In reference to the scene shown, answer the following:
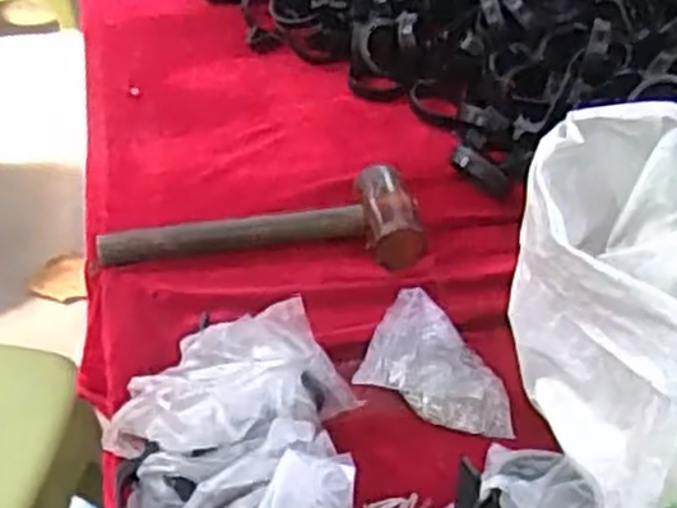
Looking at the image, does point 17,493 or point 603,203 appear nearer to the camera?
point 603,203

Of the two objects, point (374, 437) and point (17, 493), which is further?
point (17, 493)

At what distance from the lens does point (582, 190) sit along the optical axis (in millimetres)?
775

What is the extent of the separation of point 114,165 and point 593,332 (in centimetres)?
55.1

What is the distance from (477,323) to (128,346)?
0.977 ft

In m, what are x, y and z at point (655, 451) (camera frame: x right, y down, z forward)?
(0.213, 0.132, 0.603)

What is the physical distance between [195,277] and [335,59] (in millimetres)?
414

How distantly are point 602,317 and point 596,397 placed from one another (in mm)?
76

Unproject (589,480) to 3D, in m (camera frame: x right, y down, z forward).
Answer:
(0.175, 0.158, 0.627)

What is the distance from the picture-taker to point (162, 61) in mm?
1121

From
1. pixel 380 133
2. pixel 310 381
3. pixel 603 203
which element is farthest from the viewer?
pixel 380 133

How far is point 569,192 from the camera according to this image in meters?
0.78

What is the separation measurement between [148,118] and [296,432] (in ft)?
1.85

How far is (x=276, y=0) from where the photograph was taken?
112.9cm

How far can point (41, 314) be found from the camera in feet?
5.99

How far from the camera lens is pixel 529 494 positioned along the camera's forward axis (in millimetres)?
610

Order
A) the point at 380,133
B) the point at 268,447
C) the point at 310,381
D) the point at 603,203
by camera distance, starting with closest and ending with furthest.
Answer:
1. the point at 268,447
2. the point at 310,381
3. the point at 603,203
4. the point at 380,133

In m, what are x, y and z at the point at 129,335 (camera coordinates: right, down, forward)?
(-0.175, 0.068, 0.764)

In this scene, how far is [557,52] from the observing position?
1.00 metres

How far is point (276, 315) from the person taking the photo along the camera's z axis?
25.14 inches

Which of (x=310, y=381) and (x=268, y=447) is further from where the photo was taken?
(x=310, y=381)

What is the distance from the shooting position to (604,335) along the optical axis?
62.6 centimetres

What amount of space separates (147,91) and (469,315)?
499 millimetres
